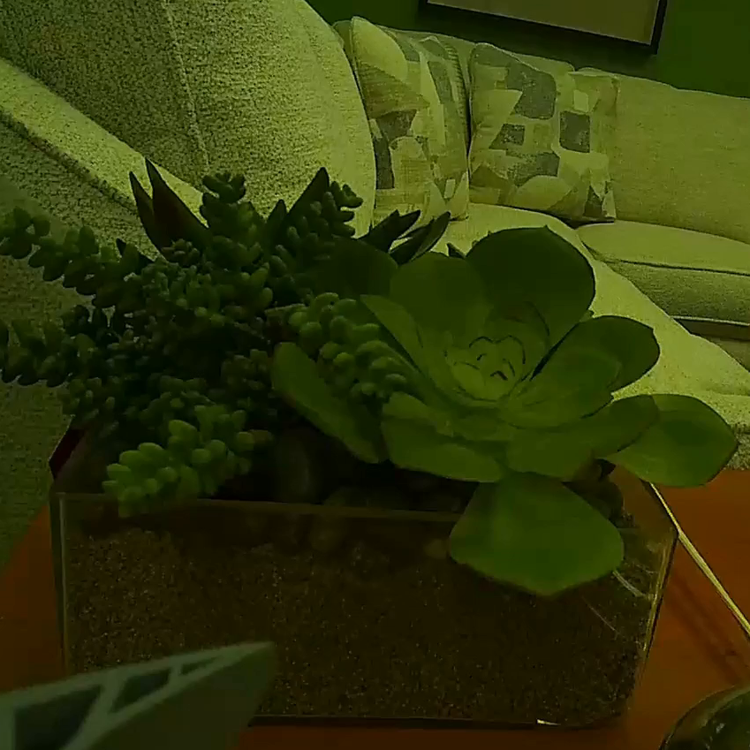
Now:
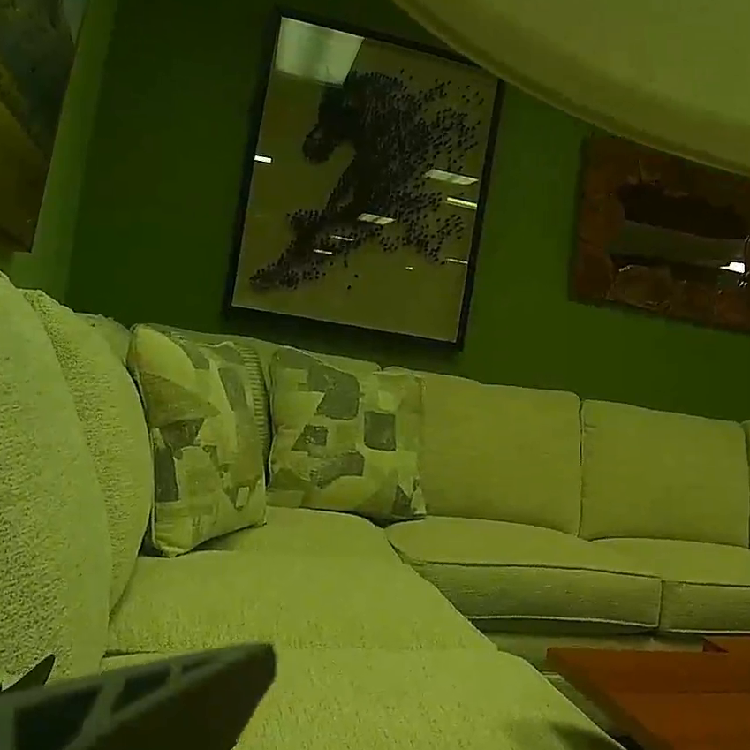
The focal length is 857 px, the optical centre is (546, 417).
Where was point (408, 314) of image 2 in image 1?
[603, 13]
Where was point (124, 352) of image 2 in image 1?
[342, 44]
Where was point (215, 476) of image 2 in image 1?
[426, 167]
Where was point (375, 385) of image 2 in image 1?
[571, 85]
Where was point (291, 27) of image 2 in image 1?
out of view
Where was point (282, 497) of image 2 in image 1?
[480, 194]
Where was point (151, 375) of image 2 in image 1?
[367, 66]
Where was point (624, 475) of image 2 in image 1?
out of view
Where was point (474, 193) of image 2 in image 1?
out of view
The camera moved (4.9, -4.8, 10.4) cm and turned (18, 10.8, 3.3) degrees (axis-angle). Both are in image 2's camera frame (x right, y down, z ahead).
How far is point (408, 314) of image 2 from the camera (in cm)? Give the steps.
In image 1: (603, 13)
Lens distortion: too large to triangulate
Depth by eye: about 264.1 cm
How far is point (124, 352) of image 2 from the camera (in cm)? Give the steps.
In image 1: (342, 44)
Lens distortion: too large to triangulate
Depth by eye: about 155.0 cm
